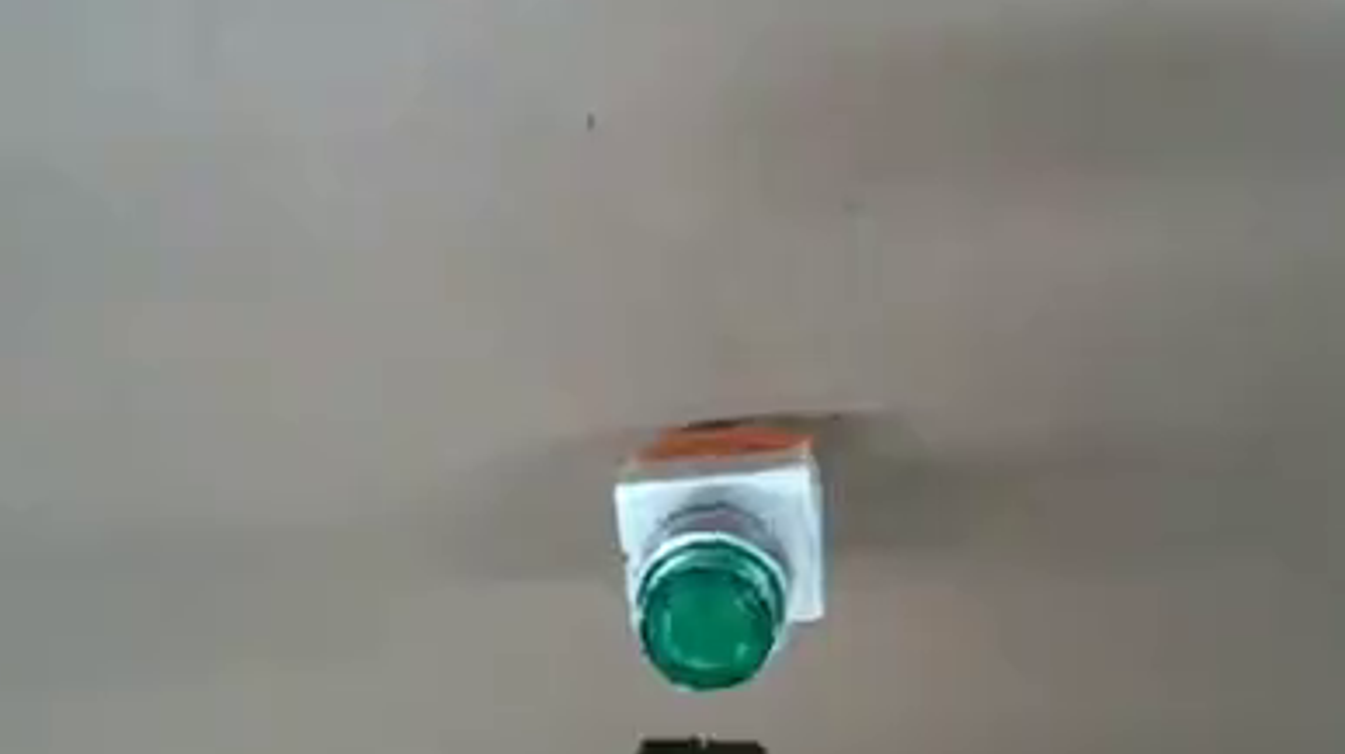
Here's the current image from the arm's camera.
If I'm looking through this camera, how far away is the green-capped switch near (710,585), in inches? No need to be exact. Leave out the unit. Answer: 9
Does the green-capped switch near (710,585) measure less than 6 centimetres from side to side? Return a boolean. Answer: True
